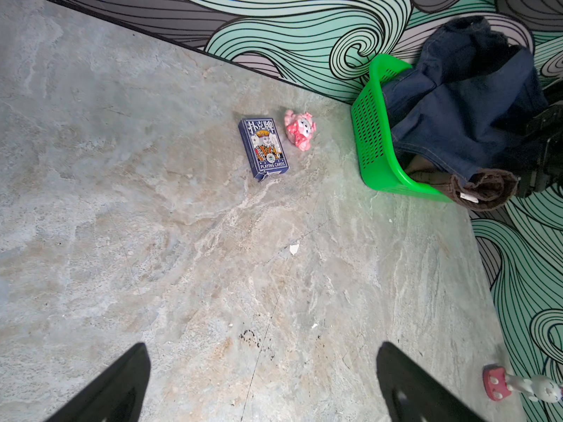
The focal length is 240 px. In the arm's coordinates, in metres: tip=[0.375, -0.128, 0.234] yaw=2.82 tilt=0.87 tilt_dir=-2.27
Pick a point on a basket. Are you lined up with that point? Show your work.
Basket: at (384, 176)
Spot straight below the gripper: (185, 319)
Error right in the picture ≈ 0.322 m
Error up in the picture ≈ 0.220 m
Picture right, in the arm's axes = (cos(yaw), sin(yaw)) = (cos(2.82), sin(2.82)) = (-0.949, 0.316)
Picture up, in the arm's axes = (-sin(yaw), cos(yaw)) = (-0.316, -0.949)
Move = error right * picture right + error up * picture up = 0.322 * (-0.949, 0.316) + 0.220 * (-0.316, -0.949) = (-0.375, -0.107) m
Target = tip + move = (0.375, -0.128) + (-0.375, -0.107) = (0.000, -0.235) m
Distance to move = sqrt((-0.375)^2 + (-0.107)^2) = 0.390 m
Lined up (within 0.02 m)? 0.390 >= 0.02, so no
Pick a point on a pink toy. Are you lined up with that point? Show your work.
Pink toy: at (299, 123)
Spot straight below the gripper: (185, 319)
Error right in the picture ≈ 0.151 m
Error up in the picture ≈ 0.281 m
Picture right, in the arm's axes = (cos(yaw), sin(yaw)) = (cos(2.82), sin(2.82)) = (-0.949, 0.316)
Picture up, in the arm's axes = (-sin(yaw), cos(yaw)) = (-0.316, -0.949)
Move = error right * picture right + error up * picture up = 0.151 * (-0.949, 0.316) + 0.281 * (-0.316, -0.949) = (-0.232, -0.219) m
Target = tip + move = (0.375, -0.128) + (-0.232, -0.219) = (0.143, -0.347) m
Distance to move = sqrt((-0.232)^2 + (-0.219)^2) = 0.319 m
Lined up (within 0.02 m)? 0.319 >= 0.02, so no
